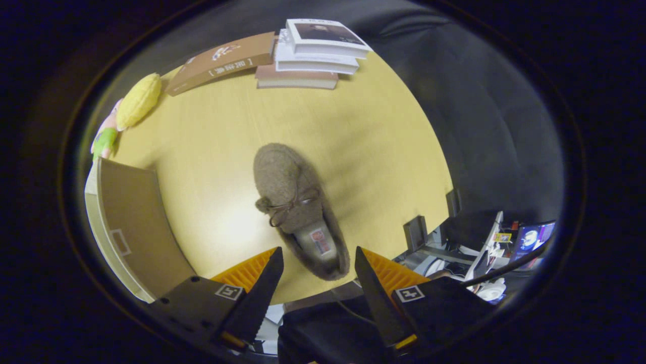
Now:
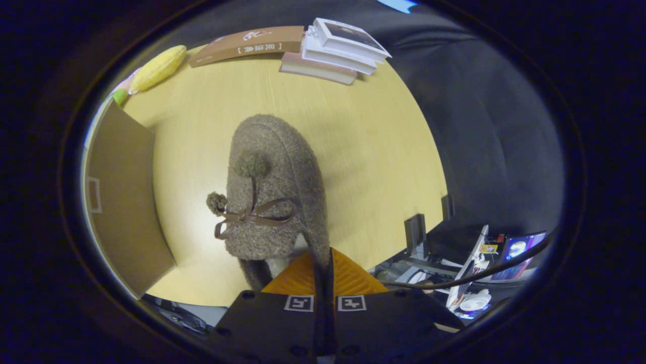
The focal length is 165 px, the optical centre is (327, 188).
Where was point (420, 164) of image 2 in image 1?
[419, 162]
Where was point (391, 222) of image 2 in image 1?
[390, 228]
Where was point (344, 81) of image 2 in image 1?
[327, 86]
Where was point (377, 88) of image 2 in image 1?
[365, 86]
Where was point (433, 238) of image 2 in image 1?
[449, 225]
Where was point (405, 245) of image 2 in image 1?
[406, 248]
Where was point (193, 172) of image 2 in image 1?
[198, 201]
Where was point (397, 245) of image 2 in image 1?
[398, 248]
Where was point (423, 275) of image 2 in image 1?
[441, 263]
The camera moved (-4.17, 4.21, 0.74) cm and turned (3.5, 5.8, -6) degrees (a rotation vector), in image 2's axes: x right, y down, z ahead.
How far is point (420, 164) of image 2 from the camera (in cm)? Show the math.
Match in image 1: (419, 162)
Lens distortion: too large to triangulate
Depth by eye ≈ 35.7 cm
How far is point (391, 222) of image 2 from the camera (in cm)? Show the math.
Match in image 1: (390, 228)
Lens distortion: too large to triangulate
Depth by eye ≈ 30.5 cm
